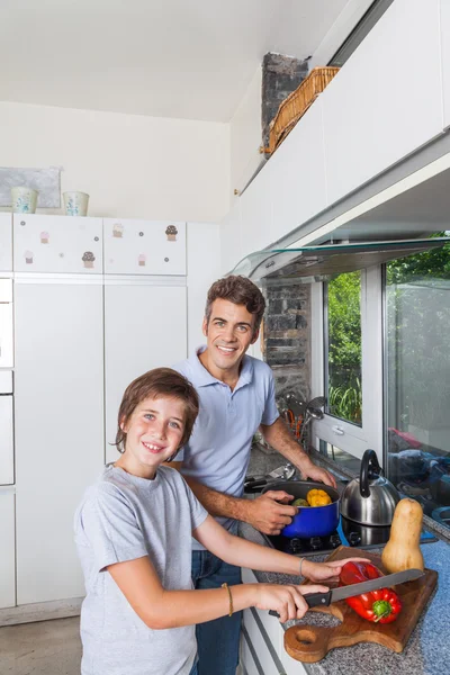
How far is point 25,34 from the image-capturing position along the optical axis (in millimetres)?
2400

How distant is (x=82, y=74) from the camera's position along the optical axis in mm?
2775

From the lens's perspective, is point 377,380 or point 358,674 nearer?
point 358,674

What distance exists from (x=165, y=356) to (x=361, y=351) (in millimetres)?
1218

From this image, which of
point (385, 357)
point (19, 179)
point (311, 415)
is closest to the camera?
point (385, 357)

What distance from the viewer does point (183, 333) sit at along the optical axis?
113 inches

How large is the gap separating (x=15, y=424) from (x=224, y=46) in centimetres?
230

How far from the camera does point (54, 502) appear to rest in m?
2.66

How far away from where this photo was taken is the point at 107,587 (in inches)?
38.3

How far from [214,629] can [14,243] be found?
7.11ft

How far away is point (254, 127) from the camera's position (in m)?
2.82

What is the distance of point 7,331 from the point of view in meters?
2.64

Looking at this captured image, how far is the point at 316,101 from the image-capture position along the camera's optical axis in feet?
4.66

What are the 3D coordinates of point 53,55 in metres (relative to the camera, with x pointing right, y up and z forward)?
(-0.93, 1.52, 2.59)

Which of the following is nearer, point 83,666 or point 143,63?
point 83,666

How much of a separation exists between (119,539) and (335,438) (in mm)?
1578

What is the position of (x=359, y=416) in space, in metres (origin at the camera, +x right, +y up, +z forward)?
(0.60, -0.35, 2.13)

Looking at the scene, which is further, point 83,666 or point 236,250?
point 236,250

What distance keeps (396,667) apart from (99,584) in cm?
58

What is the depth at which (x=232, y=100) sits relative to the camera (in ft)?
10.2

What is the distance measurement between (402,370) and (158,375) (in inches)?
43.4

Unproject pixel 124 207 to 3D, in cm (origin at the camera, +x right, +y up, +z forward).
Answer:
(-69, 89, 328)

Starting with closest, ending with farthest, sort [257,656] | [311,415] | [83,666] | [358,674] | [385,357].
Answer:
[358,674], [83,666], [257,656], [385,357], [311,415]
